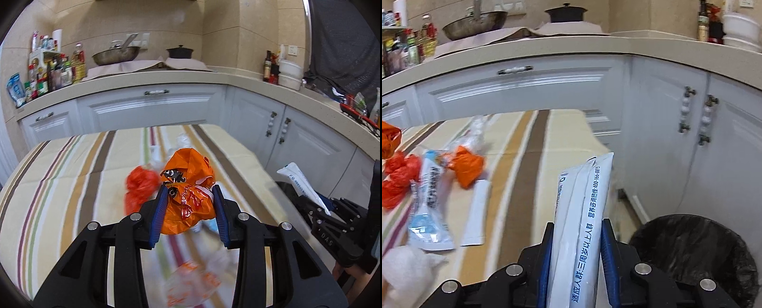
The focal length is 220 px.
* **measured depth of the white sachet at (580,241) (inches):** 4
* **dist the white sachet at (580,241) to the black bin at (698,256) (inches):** 17
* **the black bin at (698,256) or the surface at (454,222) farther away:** black bin at (698,256)
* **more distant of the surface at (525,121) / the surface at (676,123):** surface at (676,123)
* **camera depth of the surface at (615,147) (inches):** 36
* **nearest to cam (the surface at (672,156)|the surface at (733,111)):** surface at (733,111)
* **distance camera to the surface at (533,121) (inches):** 17
